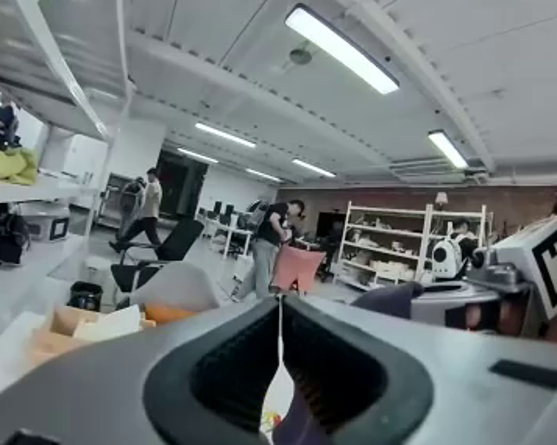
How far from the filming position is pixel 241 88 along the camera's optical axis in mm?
2773

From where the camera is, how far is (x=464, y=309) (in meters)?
0.17

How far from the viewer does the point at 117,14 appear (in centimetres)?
68.0

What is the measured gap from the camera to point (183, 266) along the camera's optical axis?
1248 mm

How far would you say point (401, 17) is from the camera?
133.9 centimetres

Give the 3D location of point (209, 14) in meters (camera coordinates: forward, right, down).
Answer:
(1.697, -0.668, -1.976)

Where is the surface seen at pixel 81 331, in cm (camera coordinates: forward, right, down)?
(35.2, -35.7, 21.5)

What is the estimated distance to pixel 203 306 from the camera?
1.20 m

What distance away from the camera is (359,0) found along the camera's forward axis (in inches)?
46.05

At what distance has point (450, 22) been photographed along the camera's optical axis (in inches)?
47.82

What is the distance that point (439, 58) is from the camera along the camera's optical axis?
1.63 metres
